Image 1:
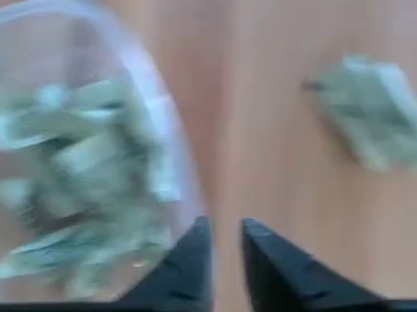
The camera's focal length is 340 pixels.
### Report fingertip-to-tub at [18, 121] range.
Something like 0.107 m.

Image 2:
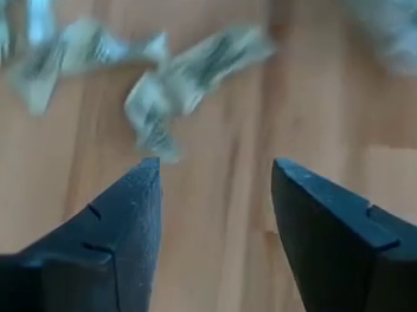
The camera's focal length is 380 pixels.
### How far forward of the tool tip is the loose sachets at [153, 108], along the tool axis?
About 0.090 m along the axis.

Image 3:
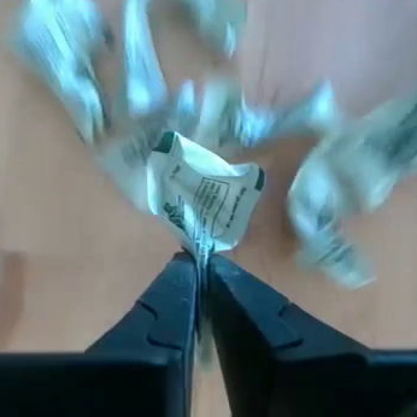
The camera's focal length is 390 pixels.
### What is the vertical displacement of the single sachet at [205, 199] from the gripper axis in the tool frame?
0.017 m up in the tool frame.

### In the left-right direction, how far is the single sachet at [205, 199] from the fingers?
Should be 0.001 m right.

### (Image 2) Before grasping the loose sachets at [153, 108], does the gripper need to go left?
Yes.

